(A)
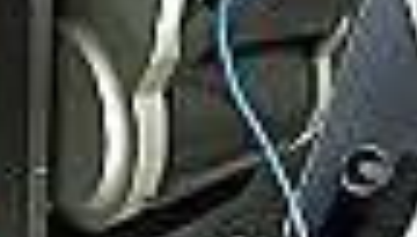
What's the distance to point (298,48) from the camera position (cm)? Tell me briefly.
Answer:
From the lens, point (298,48) is about 32.3 centimetres away.
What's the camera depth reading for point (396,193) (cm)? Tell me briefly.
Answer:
The photo places point (396,193) at a depth of 121.7 centimetres.
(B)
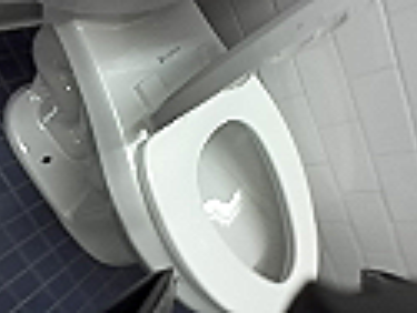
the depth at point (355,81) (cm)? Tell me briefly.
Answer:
The z-distance from the camera to point (355,81) is 54.7 centimetres.
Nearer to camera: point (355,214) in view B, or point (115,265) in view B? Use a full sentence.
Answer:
Between point (355,214) in view B and point (115,265) in view B, the lens is nearest to point (355,214) in view B.
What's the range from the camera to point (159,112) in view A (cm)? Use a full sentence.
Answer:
The camera's distance to point (159,112) in view A comes out to 24.6 centimetres.
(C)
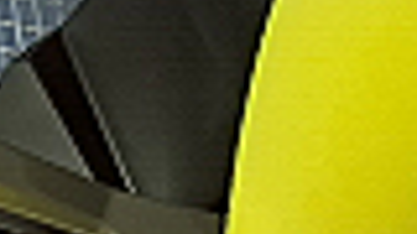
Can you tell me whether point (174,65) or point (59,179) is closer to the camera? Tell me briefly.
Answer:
Depth-wise, of point (174,65) and point (59,179), the nearer is point (59,179).
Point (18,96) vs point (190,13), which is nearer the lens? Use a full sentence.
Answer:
Weighing point (18,96) against point (190,13) for camera distance, the nearer is point (190,13).
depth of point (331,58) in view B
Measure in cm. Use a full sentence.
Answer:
Point (331,58) in view B is at a depth of 55.6 centimetres.
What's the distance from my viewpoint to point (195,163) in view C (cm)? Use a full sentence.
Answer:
Point (195,163) in view C has a depth from the camera of 40.2 centimetres.
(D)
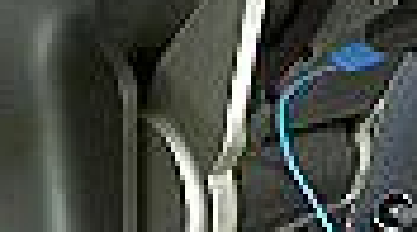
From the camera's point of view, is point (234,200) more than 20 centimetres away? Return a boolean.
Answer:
True
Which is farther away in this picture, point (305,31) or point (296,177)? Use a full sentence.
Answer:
Comparing point (305,31) with point (296,177), the object at greater depth is point (296,177).
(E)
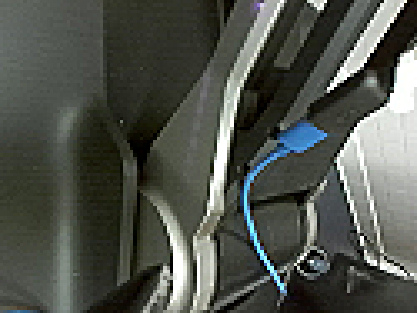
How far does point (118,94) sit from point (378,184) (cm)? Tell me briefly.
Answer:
As the crow flies, point (378,184) to point (118,94) is 131.6 centimetres.
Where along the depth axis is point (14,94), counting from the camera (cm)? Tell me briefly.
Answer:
Point (14,94) lies at roughly 19.5 centimetres from the camera.
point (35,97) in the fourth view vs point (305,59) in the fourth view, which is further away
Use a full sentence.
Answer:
Looking at point (35,97) in the fourth view and point (305,59) in the fourth view, the one further back is point (35,97) in the fourth view.
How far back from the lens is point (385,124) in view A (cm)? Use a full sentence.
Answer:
Along the camera's viewing axis, point (385,124) in view A is 148.1 centimetres out.
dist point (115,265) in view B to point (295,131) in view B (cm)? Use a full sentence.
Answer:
A string stretched from point (115,265) in view B to point (295,131) in view B would measure 55.4 centimetres.
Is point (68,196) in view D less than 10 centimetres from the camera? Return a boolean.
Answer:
False
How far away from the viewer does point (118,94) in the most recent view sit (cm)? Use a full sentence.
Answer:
Looking through the camera, point (118,94) in the most recent view is about 27.9 centimetres away.
